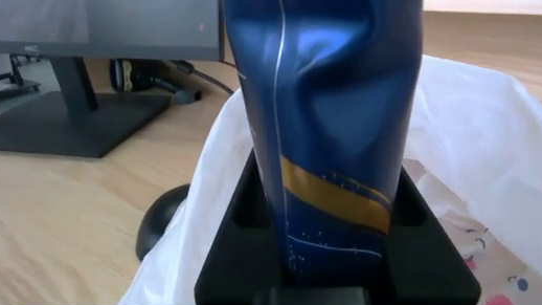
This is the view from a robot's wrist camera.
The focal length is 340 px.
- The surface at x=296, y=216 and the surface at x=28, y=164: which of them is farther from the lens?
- The farther one is the surface at x=28, y=164.
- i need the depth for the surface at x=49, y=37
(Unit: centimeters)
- 43.9 centimetres or so.
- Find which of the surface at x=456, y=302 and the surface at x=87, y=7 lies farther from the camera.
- The surface at x=87, y=7 is the more distant one.
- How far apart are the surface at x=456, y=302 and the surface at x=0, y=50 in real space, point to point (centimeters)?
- It comes to 58.0 centimetres.
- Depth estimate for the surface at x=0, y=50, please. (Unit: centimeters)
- Looks like 46.4 centimetres.
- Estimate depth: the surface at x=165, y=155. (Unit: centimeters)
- I'd estimate 41.4 centimetres.
